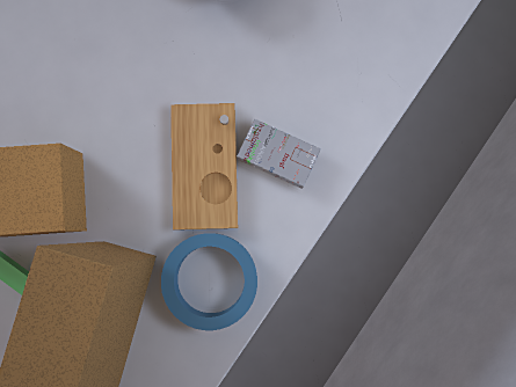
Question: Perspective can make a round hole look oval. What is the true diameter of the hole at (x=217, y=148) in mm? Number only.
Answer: 11

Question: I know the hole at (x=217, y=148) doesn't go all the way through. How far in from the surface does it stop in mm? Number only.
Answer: 6

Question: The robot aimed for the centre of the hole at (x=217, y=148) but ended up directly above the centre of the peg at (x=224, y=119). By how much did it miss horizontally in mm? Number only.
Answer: 32

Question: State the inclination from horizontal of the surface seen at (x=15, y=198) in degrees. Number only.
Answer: 0

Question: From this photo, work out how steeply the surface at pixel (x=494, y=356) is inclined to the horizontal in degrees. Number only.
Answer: 90

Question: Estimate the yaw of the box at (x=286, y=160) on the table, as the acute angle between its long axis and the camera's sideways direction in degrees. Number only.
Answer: 25

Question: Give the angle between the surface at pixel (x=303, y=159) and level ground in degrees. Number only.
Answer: 0

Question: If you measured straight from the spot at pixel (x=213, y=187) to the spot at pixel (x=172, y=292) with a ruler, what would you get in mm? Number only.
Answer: 125

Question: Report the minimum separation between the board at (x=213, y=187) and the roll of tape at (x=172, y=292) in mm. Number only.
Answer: 5

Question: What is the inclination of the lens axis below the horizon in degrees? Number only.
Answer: 85

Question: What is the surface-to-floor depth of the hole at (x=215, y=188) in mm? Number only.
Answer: 7

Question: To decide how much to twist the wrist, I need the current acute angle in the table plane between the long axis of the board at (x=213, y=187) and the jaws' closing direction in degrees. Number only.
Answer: 88

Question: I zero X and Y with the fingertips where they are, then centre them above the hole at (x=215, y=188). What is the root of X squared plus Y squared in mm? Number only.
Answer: 105

